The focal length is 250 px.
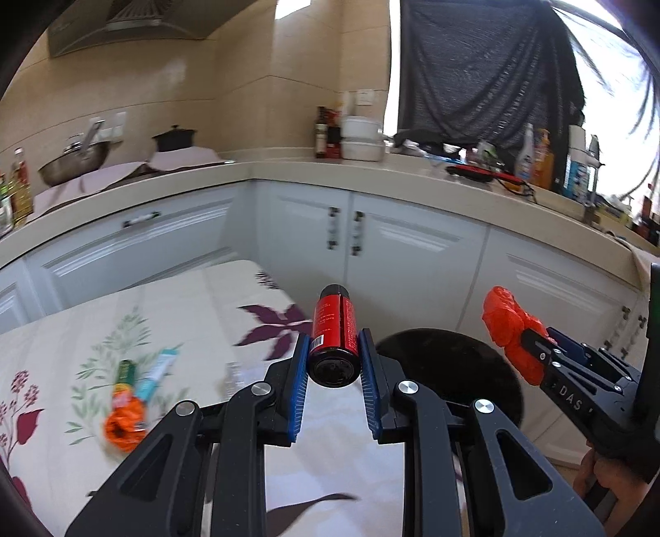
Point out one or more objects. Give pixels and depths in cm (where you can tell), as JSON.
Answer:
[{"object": "black bin", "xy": [454, 372], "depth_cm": 41.7}, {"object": "tablecloth", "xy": [173, 314], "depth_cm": 31.7}, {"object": "red can", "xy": [334, 331], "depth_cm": 10.9}, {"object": "window", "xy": [619, 62]}]

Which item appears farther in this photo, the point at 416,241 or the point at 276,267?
the point at 276,267

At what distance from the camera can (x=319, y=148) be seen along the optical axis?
3.141 ft

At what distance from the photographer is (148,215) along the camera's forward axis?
0.528 meters

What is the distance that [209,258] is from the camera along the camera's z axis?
0.768 metres

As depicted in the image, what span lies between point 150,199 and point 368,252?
1.999 ft

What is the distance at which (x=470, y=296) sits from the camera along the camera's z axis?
1.691 ft

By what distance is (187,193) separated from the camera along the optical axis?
61.9 cm

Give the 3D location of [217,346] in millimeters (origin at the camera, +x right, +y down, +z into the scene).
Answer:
(-140, 83, 275)

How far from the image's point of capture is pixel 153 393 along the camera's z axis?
0.197 meters

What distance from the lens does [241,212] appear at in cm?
81.3

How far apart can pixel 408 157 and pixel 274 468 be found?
3.623 ft

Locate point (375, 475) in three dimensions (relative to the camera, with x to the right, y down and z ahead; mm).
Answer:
(33, 158, 155)

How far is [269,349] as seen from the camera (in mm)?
280

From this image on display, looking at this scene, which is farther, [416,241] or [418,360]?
[416,241]

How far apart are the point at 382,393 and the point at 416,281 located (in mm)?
550

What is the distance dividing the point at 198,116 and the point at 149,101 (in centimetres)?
28.8

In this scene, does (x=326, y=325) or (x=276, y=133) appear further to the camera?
(x=276, y=133)
